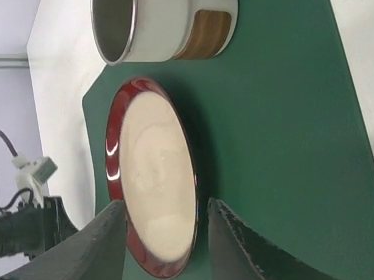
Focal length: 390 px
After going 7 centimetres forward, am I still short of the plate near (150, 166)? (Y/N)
Y.
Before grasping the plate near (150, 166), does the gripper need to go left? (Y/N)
Y.
